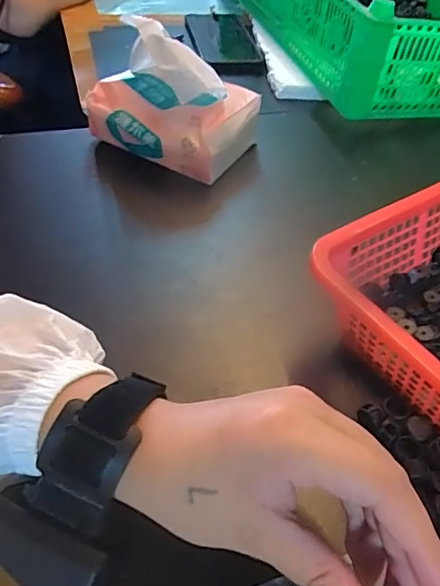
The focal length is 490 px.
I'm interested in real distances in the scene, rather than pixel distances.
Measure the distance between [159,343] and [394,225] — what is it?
177mm

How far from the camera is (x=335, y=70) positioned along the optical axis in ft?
1.784

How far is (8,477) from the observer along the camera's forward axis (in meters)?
0.245

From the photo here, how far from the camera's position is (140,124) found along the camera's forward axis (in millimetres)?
441

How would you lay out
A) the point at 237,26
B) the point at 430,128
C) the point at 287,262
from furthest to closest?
the point at 237,26 > the point at 430,128 > the point at 287,262

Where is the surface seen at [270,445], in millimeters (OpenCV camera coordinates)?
(19, 55, 177)

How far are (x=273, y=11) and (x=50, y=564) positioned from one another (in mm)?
677

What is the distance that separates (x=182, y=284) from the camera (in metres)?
0.370

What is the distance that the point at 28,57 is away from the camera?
88.0cm

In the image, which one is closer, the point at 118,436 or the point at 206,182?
the point at 118,436

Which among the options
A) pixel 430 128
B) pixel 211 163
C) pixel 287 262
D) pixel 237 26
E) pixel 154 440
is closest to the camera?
pixel 154 440

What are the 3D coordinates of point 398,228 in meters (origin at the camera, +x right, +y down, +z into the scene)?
(0.123, -0.044, 0.328)

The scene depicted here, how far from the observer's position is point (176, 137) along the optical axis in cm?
43.7

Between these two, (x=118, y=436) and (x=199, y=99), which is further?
(x=199, y=99)

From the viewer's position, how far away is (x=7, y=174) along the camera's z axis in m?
0.470

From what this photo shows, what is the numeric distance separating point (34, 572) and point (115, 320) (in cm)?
16.8

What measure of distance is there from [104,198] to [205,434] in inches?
11.58

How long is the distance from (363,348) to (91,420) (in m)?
0.173

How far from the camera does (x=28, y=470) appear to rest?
0.244 meters

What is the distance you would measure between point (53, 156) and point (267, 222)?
21.4cm

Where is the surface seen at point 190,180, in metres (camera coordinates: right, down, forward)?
(-0.026, -0.103, 0.454)

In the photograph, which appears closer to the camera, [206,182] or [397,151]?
[206,182]

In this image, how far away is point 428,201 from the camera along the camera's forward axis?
0.333 m
